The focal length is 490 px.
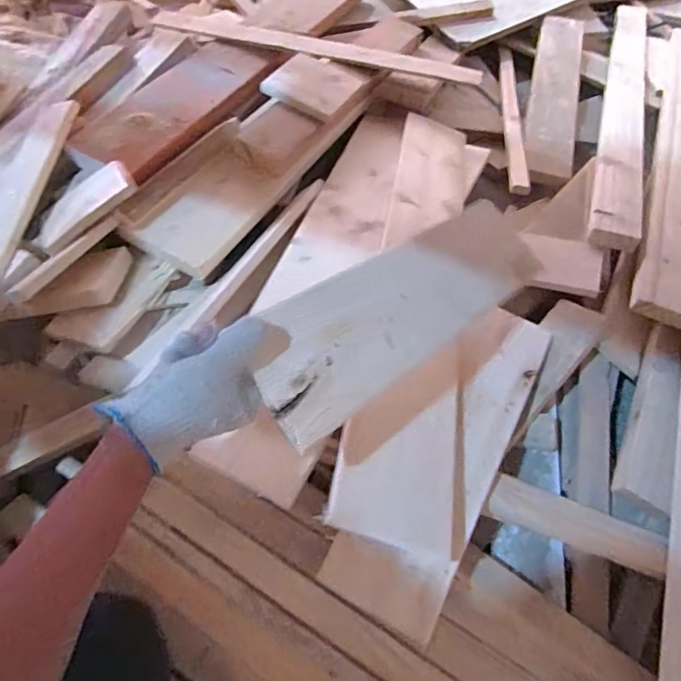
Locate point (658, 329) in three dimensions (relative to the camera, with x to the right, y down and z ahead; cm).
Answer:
(43.9, -1.5, 68.2)

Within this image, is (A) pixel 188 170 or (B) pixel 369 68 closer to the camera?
(A) pixel 188 170

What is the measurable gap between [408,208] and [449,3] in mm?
749

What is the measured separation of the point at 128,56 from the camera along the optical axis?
909 mm

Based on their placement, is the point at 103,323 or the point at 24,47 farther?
the point at 24,47

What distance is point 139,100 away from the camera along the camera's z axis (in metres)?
0.87

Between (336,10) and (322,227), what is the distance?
2.357 feet

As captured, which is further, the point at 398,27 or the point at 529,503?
the point at 398,27

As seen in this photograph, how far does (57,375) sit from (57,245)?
0.18 meters

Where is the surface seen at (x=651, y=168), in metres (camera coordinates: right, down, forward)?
(0.552, -0.306, 0.874)

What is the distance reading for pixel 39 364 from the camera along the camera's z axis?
67.2 cm

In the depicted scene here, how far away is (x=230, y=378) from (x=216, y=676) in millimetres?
333

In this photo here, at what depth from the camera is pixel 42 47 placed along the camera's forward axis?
3.558 feet

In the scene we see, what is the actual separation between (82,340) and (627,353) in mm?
746

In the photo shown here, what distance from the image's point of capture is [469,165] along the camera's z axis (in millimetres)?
907

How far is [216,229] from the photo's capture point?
0.72 meters

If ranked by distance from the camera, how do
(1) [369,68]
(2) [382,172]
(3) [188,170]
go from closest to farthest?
(3) [188,170] → (2) [382,172] → (1) [369,68]

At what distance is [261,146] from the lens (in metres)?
0.79

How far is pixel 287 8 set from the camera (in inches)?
42.87

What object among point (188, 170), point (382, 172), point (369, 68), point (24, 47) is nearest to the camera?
point (188, 170)

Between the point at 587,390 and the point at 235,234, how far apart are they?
55.4 cm

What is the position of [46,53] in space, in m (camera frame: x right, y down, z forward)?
(-0.659, -0.644, 1.077)

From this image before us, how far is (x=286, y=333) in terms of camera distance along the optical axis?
0.43m
